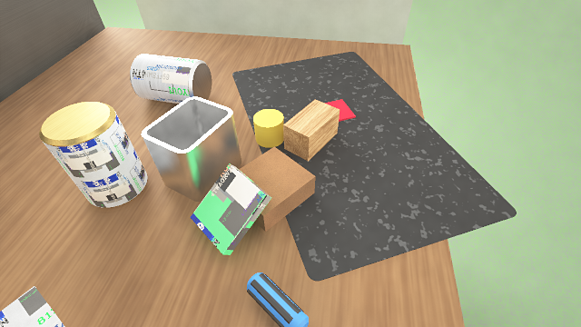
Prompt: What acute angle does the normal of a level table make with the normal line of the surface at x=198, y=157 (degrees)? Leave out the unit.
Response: 90

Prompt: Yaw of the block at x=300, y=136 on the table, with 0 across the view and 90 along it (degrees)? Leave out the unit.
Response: 52

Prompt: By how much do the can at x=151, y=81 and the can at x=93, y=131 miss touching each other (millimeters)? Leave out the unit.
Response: 127

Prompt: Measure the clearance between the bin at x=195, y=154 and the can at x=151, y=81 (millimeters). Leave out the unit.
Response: 79

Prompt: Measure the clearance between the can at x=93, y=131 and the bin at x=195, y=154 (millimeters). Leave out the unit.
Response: 20

